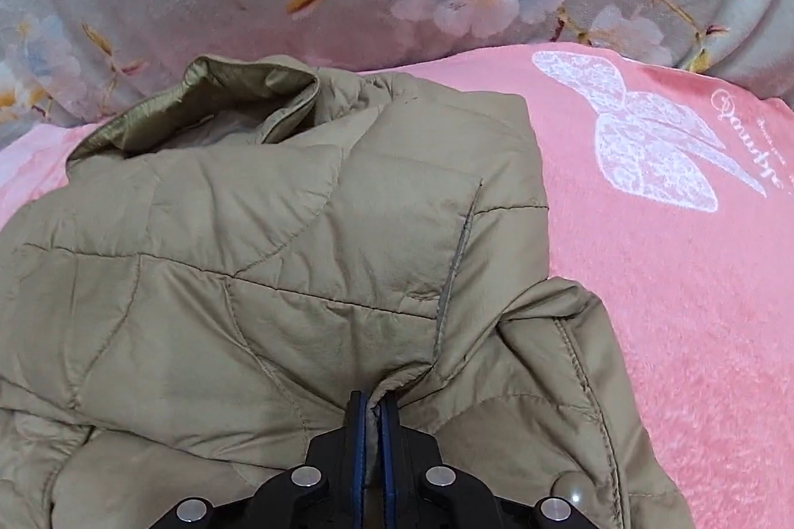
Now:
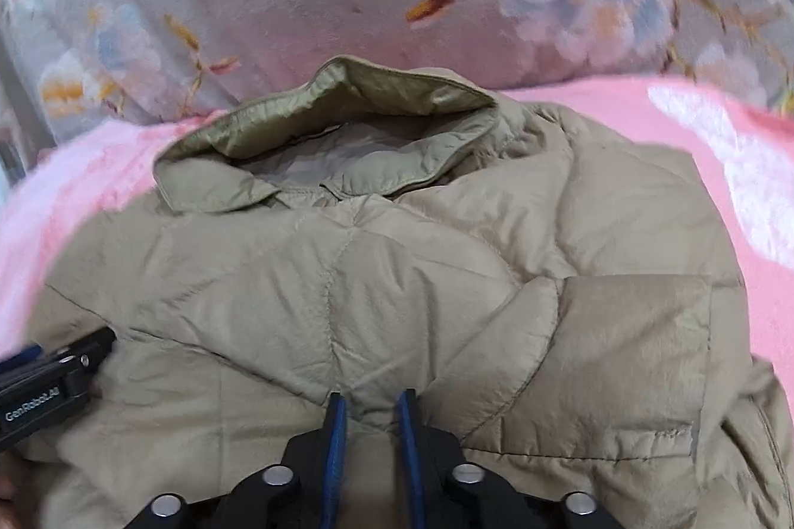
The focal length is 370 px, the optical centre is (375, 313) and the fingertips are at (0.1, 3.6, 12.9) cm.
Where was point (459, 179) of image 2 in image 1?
[283, 142]
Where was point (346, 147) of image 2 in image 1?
[217, 133]
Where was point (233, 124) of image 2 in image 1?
[125, 122]
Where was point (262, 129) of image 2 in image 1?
[146, 124]
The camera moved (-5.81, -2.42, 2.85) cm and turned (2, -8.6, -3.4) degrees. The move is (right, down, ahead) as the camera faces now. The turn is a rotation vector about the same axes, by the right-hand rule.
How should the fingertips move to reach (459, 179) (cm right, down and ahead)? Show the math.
Same point in image 1: (283, 142)
Lens distortion: too large to triangulate
Estimated depth: about 15.5 cm
Right of the camera: about 3.8 cm
Down from the camera: about -6.0 cm
From the fingertips = (right, down, depth) - fingertips = (3.8, -6.0, 15.5) - (0.1, 3.6, 12.9) = (3.7, -9.6, 2.6) cm
Would the fingertips close on that exact spot? no
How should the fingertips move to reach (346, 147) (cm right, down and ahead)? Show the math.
Same point in image 1: (217, 133)
Lens distortion: too large to triangulate
Estimated depth: about 23.6 cm
Right of the camera: about -2.0 cm
Down from the camera: about -11.4 cm
From the fingertips = (right, down, depth) - fingertips = (-2.0, -11.4, 23.6) - (0.1, 3.6, 12.9) = (-2.1, -15.0, 10.7) cm
Would the fingertips close on that exact spot? no
